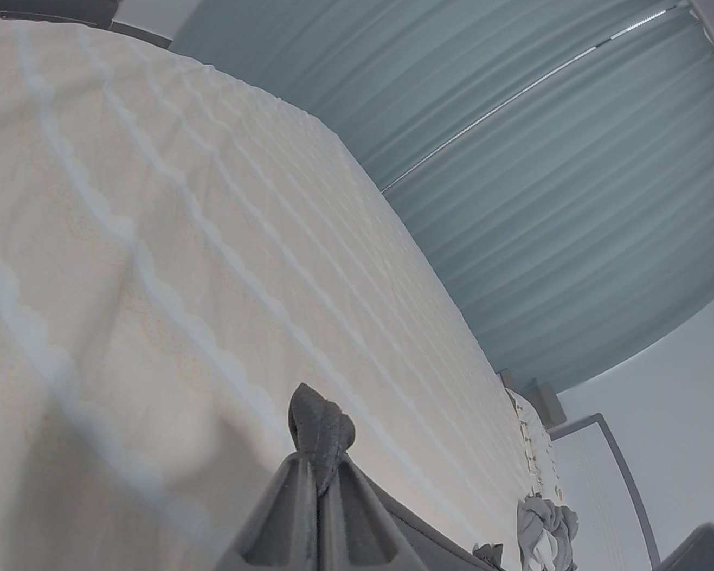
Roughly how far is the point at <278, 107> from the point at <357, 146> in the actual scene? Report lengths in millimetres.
823 millimetres

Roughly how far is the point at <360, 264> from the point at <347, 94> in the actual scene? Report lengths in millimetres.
1247 millimetres

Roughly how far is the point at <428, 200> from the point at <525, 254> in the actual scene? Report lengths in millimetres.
597 millimetres

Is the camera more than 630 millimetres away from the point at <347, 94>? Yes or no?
yes

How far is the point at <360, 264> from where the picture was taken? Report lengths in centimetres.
45.9 centimetres

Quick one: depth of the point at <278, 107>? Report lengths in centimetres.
61.6 centimetres

